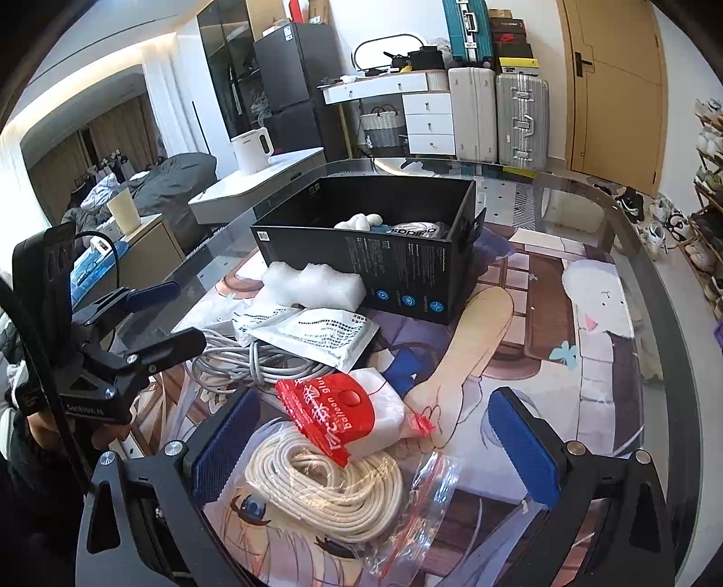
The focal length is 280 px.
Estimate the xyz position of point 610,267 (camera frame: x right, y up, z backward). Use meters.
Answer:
(0.262, 0.050, -0.223)

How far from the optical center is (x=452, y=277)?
17.7 cm

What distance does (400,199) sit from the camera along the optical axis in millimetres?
270

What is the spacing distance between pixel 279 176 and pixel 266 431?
46.21 inches

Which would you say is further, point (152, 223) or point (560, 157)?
point (560, 157)

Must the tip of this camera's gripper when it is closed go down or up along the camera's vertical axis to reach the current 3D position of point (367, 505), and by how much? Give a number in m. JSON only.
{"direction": "down", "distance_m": 0.060}

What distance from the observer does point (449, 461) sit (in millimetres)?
137

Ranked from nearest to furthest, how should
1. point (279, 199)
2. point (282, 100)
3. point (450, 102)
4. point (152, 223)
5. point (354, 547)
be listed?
point (354, 547) → point (279, 199) → point (152, 223) → point (450, 102) → point (282, 100)

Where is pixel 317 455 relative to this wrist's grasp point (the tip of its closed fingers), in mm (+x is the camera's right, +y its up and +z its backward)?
(-32, -40, -2)

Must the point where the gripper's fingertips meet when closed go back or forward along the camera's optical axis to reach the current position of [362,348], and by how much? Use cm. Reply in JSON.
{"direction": "forward", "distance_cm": 5.3}

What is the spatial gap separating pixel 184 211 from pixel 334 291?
1775mm

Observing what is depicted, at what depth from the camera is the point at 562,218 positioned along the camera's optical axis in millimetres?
316

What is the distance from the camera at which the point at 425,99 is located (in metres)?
1.45

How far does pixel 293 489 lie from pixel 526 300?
220mm

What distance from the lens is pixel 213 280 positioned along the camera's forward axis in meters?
0.32

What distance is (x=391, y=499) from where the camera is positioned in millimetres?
118

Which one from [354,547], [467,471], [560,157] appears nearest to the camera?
[354,547]

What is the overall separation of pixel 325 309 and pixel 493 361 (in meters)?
0.13

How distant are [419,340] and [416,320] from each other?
0.77 inches

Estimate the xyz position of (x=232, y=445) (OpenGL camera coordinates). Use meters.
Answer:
(-0.047, -0.044, -0.076)

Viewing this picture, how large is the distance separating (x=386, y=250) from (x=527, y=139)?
5.946 feet

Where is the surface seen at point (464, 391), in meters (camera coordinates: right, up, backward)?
(0.058, -0.051, -0.167)

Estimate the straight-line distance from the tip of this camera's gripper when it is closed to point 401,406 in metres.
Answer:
0.02

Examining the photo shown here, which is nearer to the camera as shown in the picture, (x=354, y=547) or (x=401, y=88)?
(x=354, y=547)

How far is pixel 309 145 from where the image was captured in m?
2.04

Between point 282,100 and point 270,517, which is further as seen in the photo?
point 282,100

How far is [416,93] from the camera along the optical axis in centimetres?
144.4
